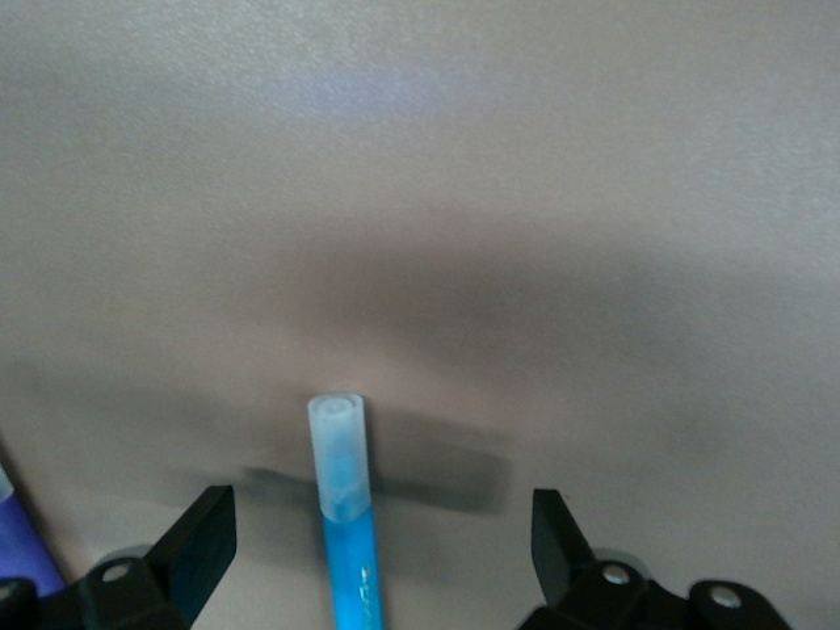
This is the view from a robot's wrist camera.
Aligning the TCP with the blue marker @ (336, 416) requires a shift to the left.
